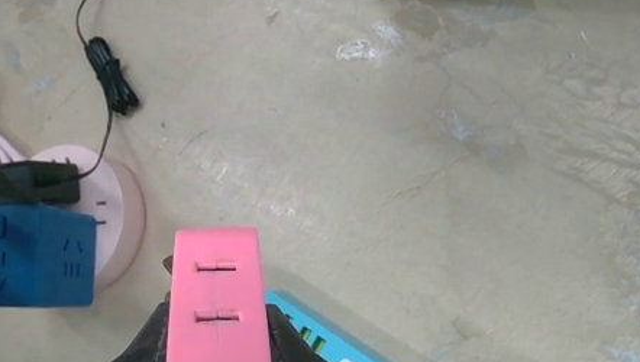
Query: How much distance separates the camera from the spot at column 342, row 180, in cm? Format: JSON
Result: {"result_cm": 39.2}
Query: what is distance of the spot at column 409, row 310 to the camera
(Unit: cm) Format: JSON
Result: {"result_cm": 36.9}
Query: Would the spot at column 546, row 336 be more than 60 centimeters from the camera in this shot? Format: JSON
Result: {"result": false}
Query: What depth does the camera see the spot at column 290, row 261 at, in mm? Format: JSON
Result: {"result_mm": 390}
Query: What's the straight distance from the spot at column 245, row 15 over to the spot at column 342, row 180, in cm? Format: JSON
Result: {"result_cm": 13.5}
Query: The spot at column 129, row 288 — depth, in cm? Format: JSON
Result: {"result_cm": 41.2}
